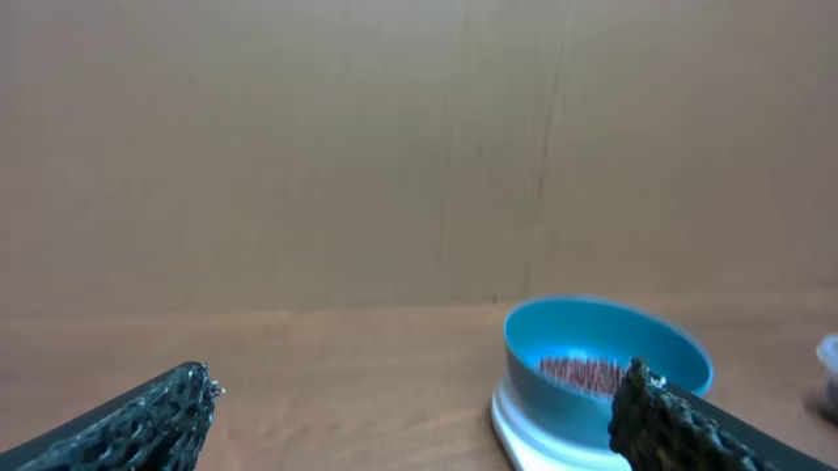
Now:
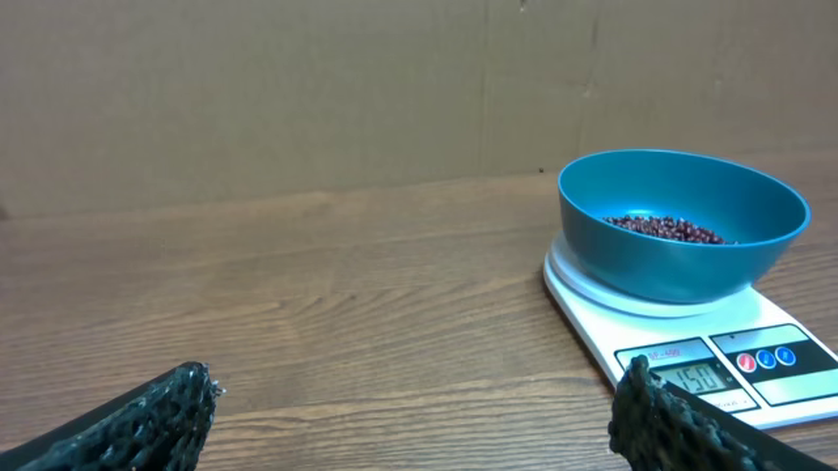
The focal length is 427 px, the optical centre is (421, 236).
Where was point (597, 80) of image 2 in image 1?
[540, 225]
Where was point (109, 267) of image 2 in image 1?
[45, 384]
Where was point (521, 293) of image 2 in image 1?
[469, 432]
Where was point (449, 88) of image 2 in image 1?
[411, 224]
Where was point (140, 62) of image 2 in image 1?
[125, 180]
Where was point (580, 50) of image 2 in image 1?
[526, 200]
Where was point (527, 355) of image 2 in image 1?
out of view
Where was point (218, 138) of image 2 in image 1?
[186, 253]
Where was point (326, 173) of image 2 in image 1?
[288, 292]
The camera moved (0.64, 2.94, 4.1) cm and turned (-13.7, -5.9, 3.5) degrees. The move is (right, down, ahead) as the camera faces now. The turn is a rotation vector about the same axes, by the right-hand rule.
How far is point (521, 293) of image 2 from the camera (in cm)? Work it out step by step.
Match in image 1: (469, 432)
Lens distortion: small
With the camera's turn undone = (469, 432) rotated by (13.7, 5.9, -3.5) degrees = (517, 317)
Parallax in y = 317 - 293 = 24 px
Pixels from centre = 317 - 236 = 81 px
Depth = (focal length * move down - pixels from centre * move ahead) / parallax = (427 * 2.94 - 81 * 4.1) / 24 = (1255.38 - 332.1) / 24 = 923.28 / 24 = 38.5 cm
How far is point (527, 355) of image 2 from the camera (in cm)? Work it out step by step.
Match in image 1: out of view, so can't triangulate
Depth ≈ 32.4 cm
